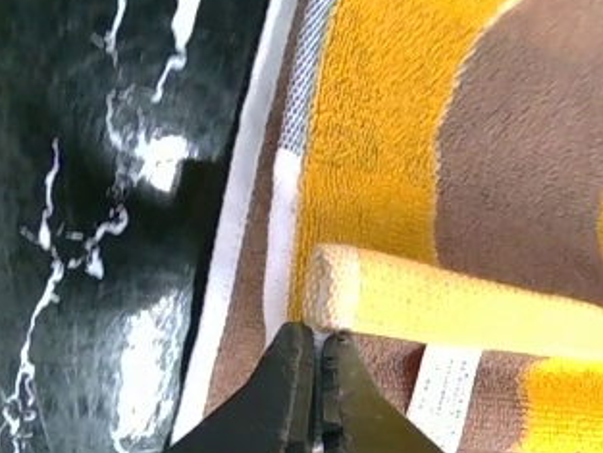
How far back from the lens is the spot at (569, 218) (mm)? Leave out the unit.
221
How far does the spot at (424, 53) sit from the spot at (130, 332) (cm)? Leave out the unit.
10.4
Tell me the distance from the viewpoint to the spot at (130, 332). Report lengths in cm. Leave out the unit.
19.3
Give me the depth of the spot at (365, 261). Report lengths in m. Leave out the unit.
0.146
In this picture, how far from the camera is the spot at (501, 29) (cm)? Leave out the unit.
20.3
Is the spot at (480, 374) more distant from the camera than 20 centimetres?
no
